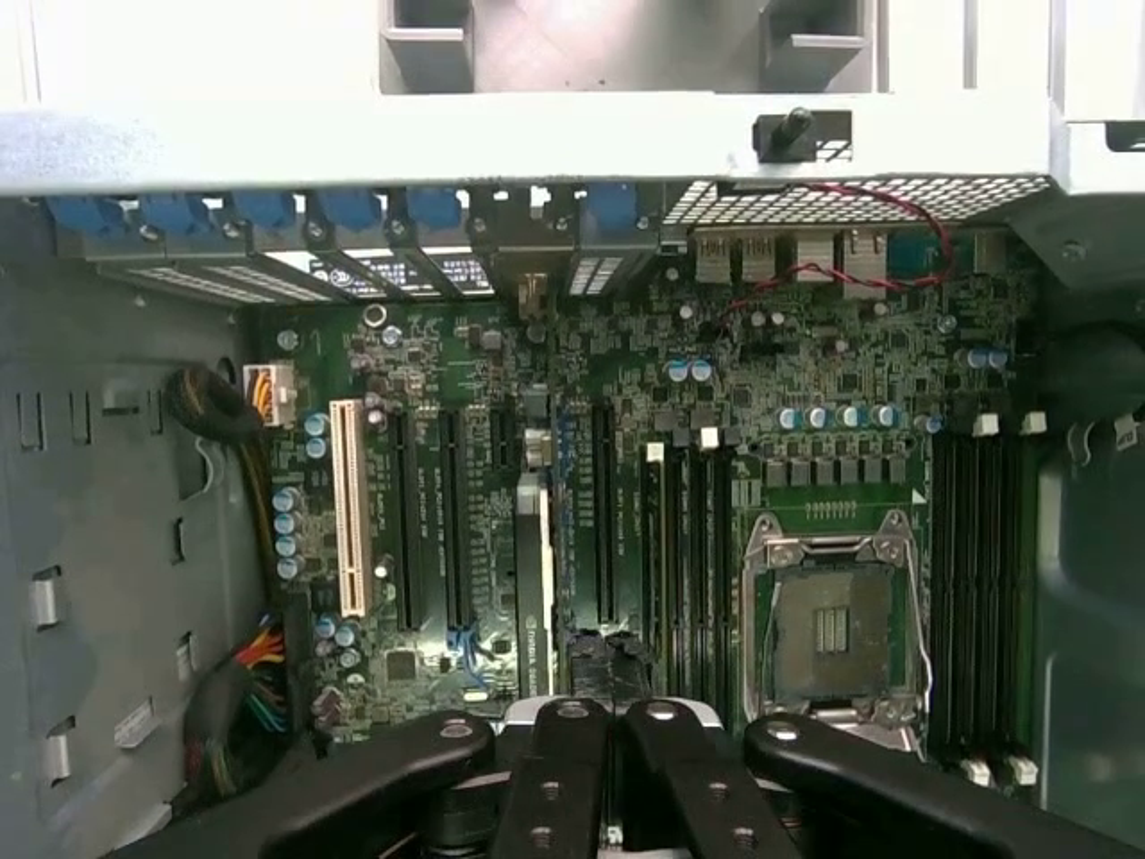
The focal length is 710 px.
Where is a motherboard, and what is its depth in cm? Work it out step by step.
Location: (682, 469)
Edges: (275, 528), (940, 500)
Size in pixels = sqrt((940 - 275)^2 + (528 - 500)^2) = 666 px
True size ≈ 27.6 cm
Depth = focal length * true size / size in pixels = 710 * 27.6 / 666 = 29.4 cm
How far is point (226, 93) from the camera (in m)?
0.292
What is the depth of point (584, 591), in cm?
29.3
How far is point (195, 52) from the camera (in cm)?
29.0
